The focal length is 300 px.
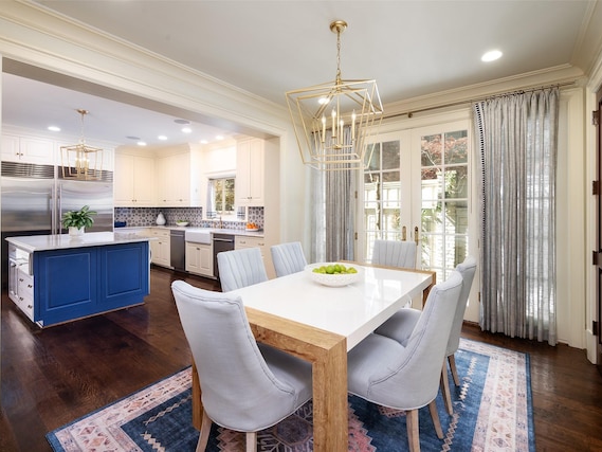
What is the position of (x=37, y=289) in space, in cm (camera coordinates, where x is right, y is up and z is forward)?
(-270, -65, 310)

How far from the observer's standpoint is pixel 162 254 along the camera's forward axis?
21.1ft

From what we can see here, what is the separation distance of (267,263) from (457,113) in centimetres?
292

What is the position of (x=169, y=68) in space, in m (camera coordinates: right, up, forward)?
(-1.16, 1.40, 2.68)

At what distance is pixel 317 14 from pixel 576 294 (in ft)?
10.7

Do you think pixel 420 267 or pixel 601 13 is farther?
pixel 420 267

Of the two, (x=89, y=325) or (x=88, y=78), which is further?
(x=89, y=325)

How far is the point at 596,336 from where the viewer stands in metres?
2.45

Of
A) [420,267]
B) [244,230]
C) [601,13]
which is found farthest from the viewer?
[244,230]

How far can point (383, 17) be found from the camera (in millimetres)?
2038

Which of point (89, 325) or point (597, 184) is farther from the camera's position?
point (89, 325)

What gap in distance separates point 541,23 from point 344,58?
1399 millimetres

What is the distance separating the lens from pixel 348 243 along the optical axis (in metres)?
3.95

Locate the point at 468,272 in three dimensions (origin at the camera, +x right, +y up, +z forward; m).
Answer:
(0.98, -0.27, 1.76)

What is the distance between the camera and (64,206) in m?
5.22

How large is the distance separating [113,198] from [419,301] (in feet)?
19.3

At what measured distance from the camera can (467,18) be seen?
6.71ft

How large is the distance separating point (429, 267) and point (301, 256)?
1641mm

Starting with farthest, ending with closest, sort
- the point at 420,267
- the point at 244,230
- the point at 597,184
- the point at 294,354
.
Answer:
1. the point at 244,230
2. the point at 420,267
3. the point at 597,184
4. the point at 294,354

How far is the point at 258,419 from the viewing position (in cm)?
123

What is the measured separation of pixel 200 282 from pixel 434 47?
4.73 meters

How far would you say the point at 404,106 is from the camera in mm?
3569

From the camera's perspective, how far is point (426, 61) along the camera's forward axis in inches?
104
